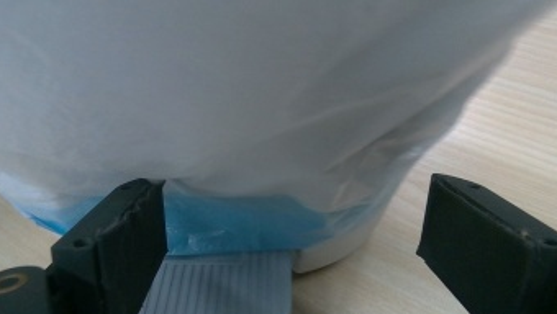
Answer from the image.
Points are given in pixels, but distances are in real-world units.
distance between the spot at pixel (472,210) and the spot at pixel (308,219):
53 millimeters
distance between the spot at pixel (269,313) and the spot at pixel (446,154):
140 millimeters
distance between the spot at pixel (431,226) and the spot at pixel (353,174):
27 millimeters
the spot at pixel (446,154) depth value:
202 millimeters
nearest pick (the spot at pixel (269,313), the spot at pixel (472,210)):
the spot at pixel (472,210)
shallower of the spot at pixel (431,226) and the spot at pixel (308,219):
the spot at pixel (431,226)
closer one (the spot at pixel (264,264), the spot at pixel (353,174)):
the spot at pixel (353,174)
